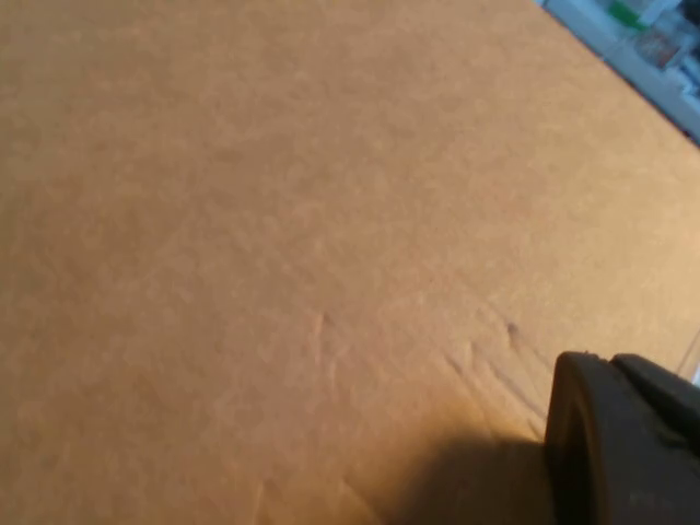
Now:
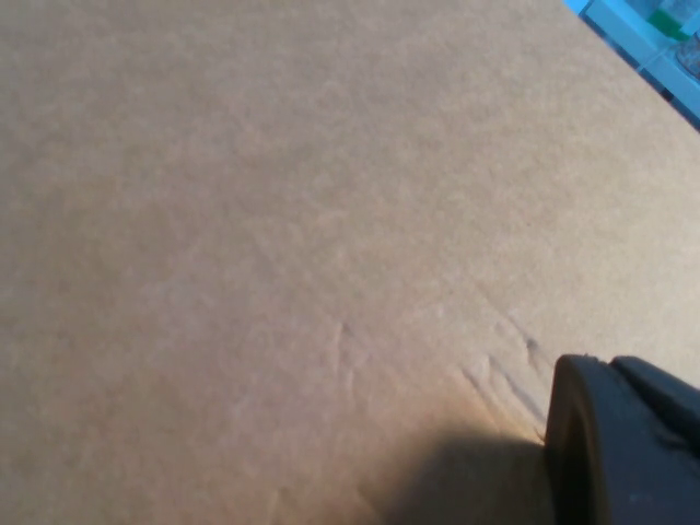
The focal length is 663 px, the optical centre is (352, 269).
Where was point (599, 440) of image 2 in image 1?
on the gripper
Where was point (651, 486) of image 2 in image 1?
on the gripper
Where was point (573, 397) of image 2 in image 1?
on the gripper
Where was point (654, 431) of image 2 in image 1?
on the gripper
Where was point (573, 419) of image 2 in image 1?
on the gripper
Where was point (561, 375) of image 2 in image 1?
on the gripper
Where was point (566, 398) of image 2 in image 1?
on the gripper
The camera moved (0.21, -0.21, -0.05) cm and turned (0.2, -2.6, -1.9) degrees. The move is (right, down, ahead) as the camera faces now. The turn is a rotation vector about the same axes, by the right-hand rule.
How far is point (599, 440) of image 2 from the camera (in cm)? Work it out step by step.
In image 1: it moves with the camera, so can't triangulate
Depth by eye ≈ 8.8 cm
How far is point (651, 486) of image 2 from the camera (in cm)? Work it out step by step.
In image 1: it moves with the camera, so can't triangulate
Depth by eye ≈ 7.8 cm
